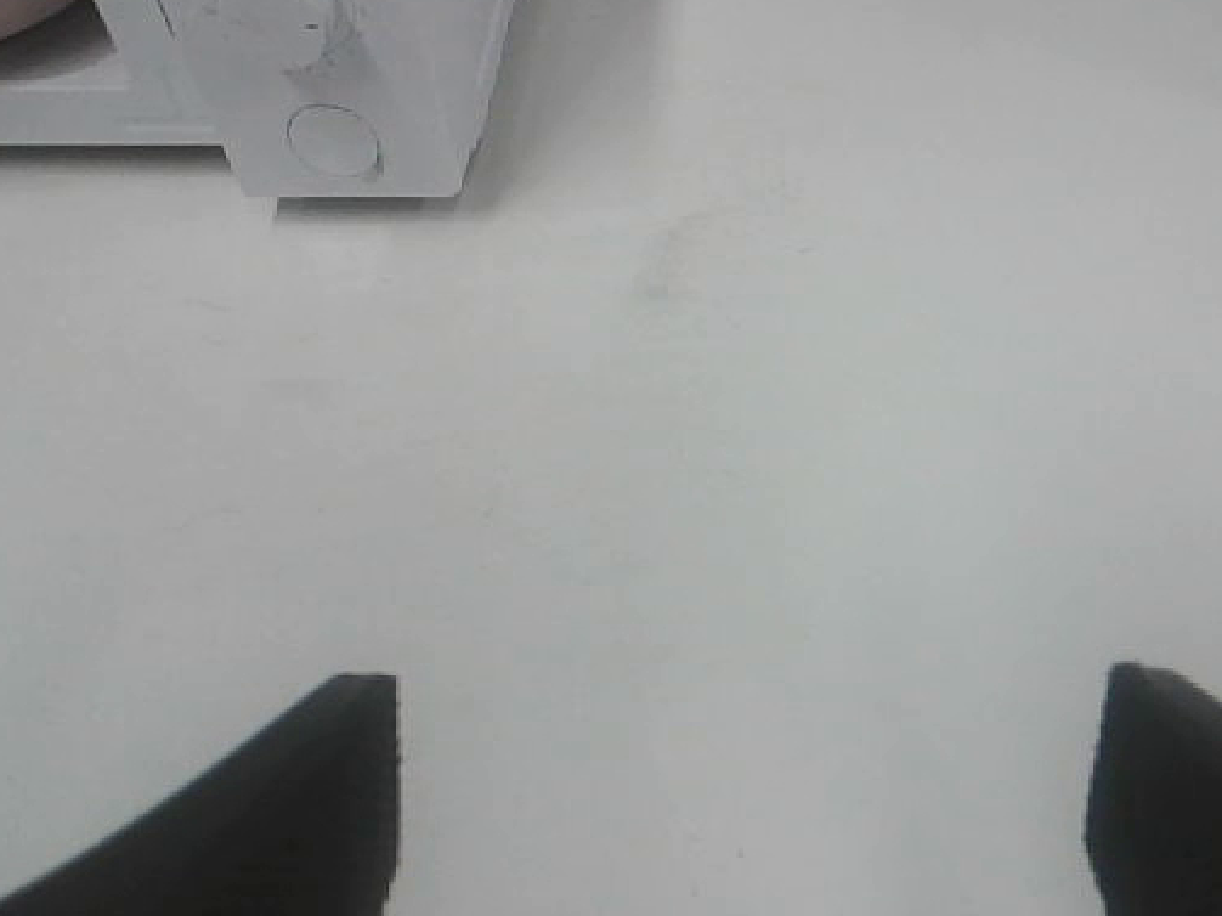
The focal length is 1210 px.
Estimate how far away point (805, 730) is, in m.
0.359
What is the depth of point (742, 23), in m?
0.603
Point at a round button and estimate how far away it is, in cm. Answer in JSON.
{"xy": [334, 137], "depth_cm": 46.5}
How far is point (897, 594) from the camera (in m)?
0.389
